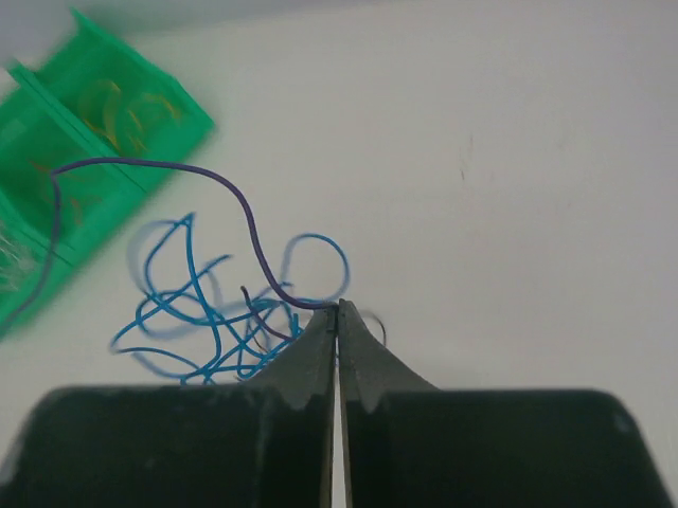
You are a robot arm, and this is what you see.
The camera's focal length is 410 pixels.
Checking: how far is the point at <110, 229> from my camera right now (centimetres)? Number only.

49.9

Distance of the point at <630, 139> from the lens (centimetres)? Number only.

40.1

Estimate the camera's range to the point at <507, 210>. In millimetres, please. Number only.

406

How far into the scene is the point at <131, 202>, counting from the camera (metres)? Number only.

0.498

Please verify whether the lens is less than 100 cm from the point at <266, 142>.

yes

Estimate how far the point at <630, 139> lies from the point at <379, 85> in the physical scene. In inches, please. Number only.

10.8

